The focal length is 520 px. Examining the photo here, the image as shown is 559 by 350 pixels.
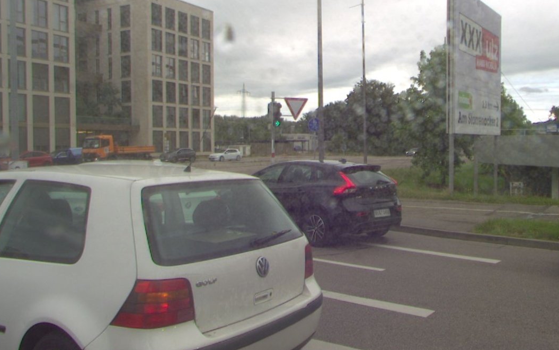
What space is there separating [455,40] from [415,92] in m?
18.3

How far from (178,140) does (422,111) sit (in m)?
54.7

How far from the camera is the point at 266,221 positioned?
12.0ft

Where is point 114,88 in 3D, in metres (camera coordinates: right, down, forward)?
(-22.96, -11.65, 74.22)

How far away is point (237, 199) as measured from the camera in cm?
369

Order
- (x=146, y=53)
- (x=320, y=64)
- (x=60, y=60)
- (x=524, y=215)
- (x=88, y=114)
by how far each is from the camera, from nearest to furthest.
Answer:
1. (x=524, y=215)
2. (x=320, y=64)
3. (x=60, y=60)
4. (x=88, y=114)
5. (x=146, y=53)

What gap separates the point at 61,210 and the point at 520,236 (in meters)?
8.05

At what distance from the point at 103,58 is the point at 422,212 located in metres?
76.0

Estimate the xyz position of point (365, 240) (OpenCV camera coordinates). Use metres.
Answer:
(1.59, 1.15, 9.50)

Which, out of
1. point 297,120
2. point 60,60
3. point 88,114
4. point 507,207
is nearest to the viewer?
point 507,207

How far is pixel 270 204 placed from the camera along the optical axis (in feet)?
11.5

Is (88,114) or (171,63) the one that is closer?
(88,114)

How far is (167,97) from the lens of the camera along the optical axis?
78.0 meters

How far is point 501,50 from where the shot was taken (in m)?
18.3

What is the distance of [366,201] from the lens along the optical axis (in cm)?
861

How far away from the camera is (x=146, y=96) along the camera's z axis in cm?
7530

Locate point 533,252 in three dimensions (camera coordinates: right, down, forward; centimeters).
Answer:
(411, 121, 819)

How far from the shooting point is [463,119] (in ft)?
50.0

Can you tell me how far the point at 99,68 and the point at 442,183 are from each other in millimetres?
64683

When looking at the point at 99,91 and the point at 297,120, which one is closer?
the point at 297,120

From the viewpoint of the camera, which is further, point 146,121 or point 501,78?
point 146,121

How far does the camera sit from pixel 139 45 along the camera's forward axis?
75604 millimetres

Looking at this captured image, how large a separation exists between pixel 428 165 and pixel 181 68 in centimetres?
5714
